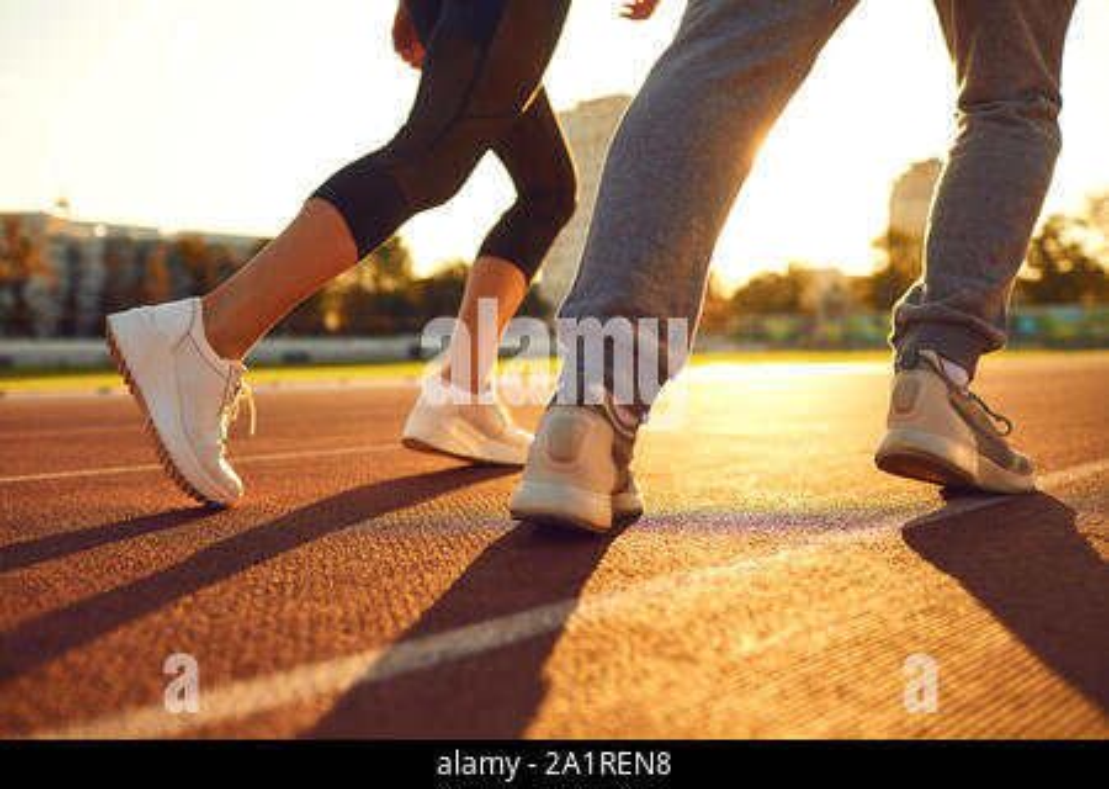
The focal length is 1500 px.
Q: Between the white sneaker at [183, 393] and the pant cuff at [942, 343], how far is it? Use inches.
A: 34.9
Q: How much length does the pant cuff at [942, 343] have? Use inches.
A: 4.1
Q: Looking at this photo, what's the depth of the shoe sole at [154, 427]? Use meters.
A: 1.729
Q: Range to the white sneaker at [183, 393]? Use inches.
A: 68.5
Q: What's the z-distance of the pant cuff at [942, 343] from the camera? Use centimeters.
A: 175.9
